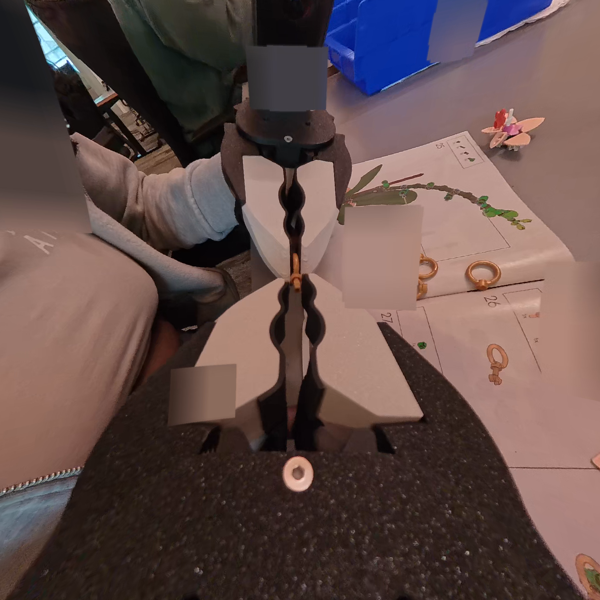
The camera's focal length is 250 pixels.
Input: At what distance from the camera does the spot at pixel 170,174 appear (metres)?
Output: 0.316 m.
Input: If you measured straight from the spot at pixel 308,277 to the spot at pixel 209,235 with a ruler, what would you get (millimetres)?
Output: Best guess: 257 mm.
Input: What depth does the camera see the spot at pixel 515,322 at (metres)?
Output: The depth is 0.149 m.
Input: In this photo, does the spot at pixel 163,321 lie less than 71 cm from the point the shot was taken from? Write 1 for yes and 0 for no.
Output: 1
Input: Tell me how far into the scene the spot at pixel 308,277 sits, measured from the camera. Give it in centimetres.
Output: About 12.4 cm from the camera.
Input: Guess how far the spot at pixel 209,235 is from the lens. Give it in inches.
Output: That's 13.2 in.
